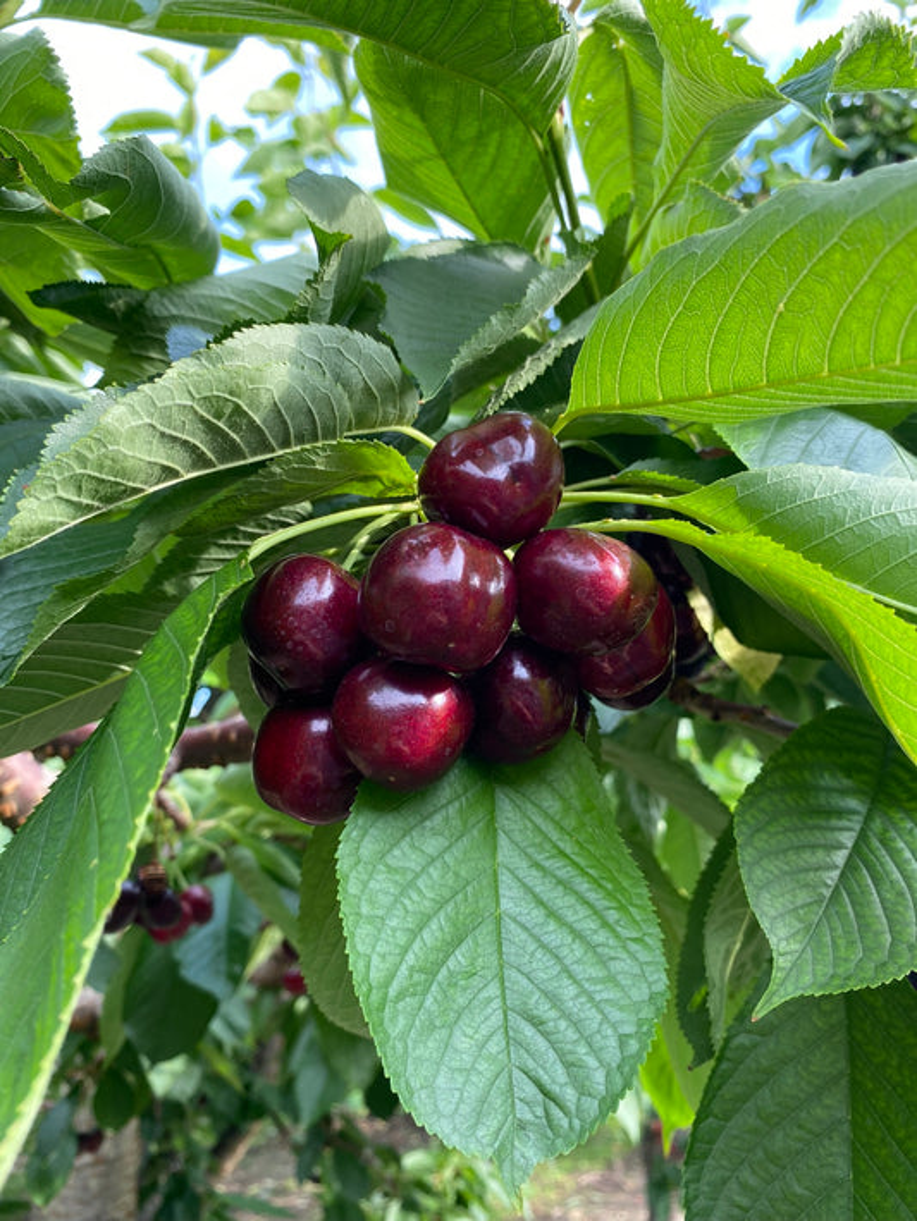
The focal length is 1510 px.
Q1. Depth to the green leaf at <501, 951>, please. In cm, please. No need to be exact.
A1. 26 cm

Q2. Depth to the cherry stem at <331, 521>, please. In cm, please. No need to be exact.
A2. 29 cm

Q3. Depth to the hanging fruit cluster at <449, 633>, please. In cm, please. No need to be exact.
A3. 25 cm

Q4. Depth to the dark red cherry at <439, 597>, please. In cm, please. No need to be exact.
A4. 25 cm

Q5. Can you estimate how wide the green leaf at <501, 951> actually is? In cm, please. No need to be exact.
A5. 5 cm

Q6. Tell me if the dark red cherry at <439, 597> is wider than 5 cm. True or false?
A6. false

